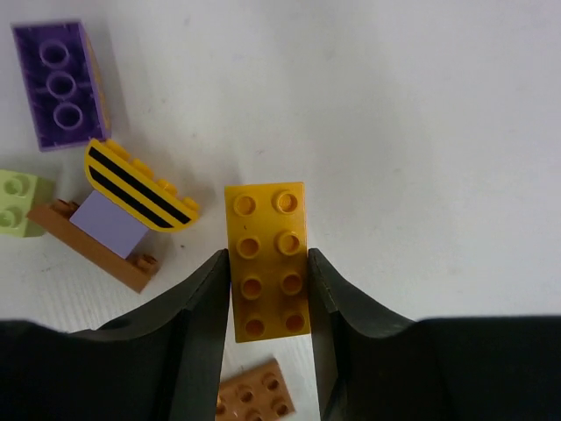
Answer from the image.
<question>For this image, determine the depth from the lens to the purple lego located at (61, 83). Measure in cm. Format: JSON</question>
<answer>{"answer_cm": 18}</answer>
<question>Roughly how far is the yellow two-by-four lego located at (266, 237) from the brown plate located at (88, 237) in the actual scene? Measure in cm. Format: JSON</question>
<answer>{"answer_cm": 9}</answer>
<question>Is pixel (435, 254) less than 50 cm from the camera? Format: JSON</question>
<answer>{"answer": true}</answer>
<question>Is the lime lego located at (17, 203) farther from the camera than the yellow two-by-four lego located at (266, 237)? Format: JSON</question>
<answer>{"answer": true}</answer>
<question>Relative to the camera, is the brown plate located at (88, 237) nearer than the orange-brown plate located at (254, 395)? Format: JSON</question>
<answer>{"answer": true}</answer>
